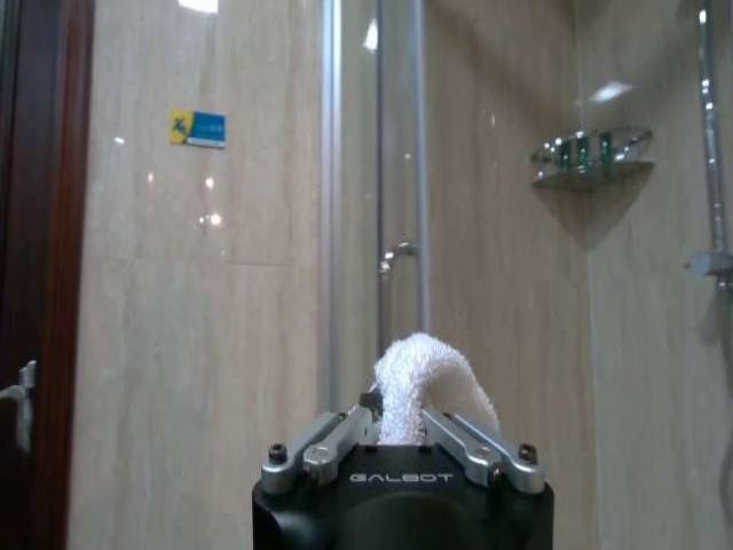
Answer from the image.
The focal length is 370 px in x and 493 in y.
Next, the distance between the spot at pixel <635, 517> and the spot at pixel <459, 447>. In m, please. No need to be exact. ~1.17 metres
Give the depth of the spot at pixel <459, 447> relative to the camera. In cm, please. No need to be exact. ~14 centimetres
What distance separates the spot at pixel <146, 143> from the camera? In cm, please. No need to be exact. ~84 centimetres
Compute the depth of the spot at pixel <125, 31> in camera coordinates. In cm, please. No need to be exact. ~84 centimetres
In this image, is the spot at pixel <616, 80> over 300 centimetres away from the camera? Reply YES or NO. NO
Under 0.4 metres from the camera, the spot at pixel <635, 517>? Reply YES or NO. NO
